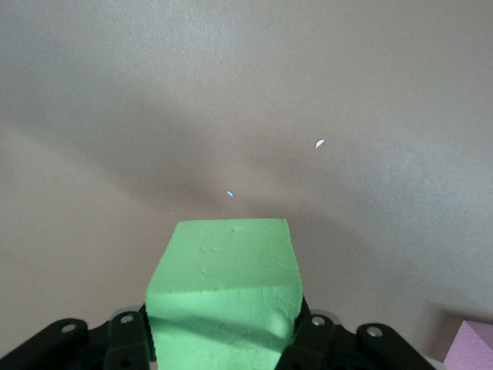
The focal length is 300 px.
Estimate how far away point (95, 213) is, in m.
0.290
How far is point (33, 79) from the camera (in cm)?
25.6
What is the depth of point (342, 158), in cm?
26.2
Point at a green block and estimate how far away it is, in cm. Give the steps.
Location: (225, 294)
Endpoints: (146, 294), (302, 294)
Size in the image = 302 - 146 = 156 px
True size ≈ 5.9 cm
Depth = focal length × true size / size in the image = 300 × 5.9 / 156 = 11.3 cm
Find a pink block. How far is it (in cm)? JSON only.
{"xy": [471, 350], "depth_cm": 28.9}
